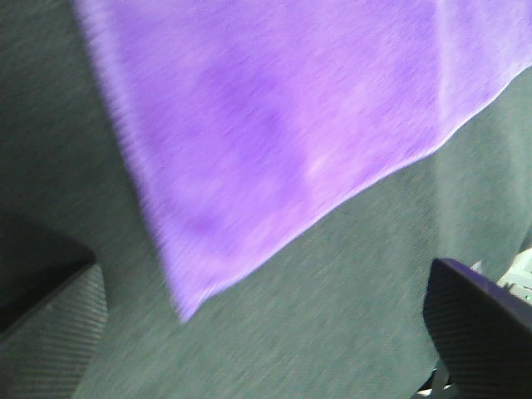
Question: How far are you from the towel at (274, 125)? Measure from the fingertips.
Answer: Roughly 2.4 inches

